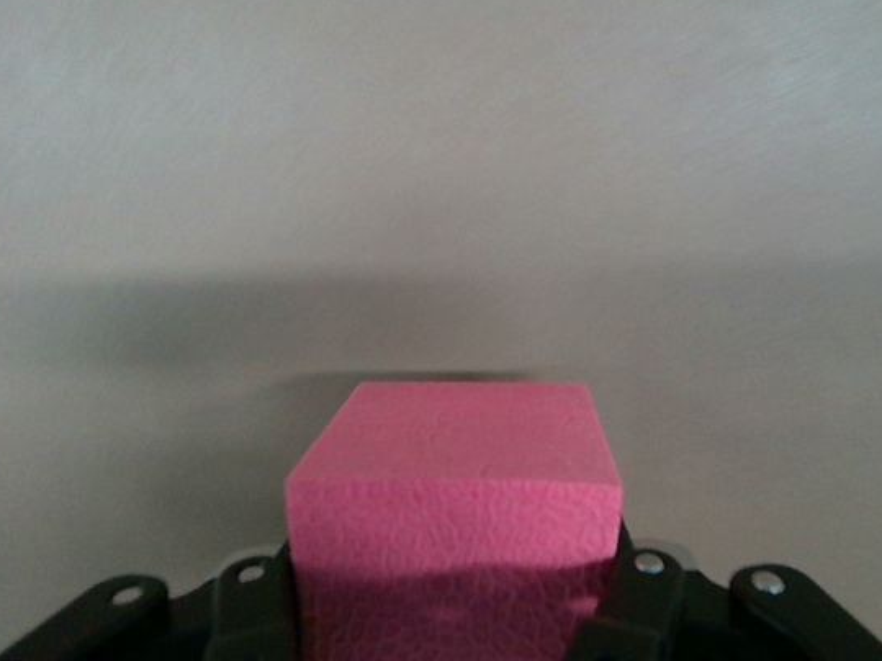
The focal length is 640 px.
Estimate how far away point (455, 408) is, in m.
0.145
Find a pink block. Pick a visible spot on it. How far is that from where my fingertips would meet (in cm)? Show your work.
Where the fingertips would meet: at (467, 501), depth ≈ 16.4 cm
Pink block: at (457, 506), depth ≈ 11.1 cm
Forward = object depth − fingertip depth = 11.1 − 16.4 = -5.3 cm
Right of the fingertips ≈ 0.2 cm
Down from the fingertips ≈ -1.8 cm
Straight-line distance = √(forward² + right² + down²) = √((-5.3)² + 0.2² + (-1.8)²) = 5.6 cm
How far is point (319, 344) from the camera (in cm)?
21.1
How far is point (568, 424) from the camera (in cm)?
13.9
